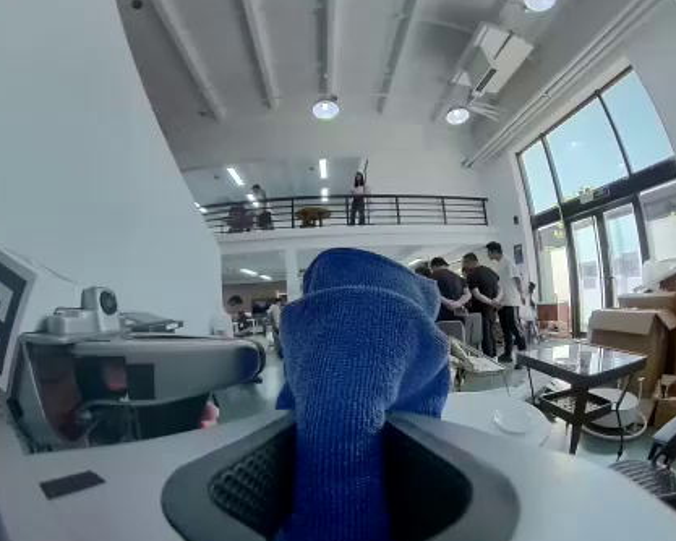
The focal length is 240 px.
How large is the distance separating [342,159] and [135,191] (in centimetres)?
582.1

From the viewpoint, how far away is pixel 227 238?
17.864 feet

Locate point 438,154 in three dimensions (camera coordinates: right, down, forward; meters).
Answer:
(2.741, -3.231, 6.183)

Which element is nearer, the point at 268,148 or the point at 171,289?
the point at 171,289

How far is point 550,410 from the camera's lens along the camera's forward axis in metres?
1.070

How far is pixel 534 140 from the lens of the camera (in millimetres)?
4379

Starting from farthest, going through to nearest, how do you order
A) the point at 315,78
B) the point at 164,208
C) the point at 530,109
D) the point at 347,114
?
the point at 347,114 > the point at 315,78 > the point at 530,109 > the point at 164,208

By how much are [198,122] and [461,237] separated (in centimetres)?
756.3

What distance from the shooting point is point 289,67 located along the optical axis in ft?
15.479

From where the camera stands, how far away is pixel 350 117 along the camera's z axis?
6.046 metres

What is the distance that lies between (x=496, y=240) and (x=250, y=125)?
7172 millimetres

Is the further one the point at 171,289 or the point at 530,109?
the point at 530,109

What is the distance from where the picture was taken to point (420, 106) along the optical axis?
5.584m

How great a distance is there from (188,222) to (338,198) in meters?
3.808

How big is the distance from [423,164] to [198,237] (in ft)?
18.863

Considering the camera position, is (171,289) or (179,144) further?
(179,144)

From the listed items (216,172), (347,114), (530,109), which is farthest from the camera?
(216,172)

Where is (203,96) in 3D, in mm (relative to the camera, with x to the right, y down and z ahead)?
(-3285, -4313, 4955)

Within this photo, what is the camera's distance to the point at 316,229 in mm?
5471

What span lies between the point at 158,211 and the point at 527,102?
6.368 metres

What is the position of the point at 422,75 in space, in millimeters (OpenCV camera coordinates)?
(1879, -4495, 4661)

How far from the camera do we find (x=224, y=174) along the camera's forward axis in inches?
289.58

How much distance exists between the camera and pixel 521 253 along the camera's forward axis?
4908 mm
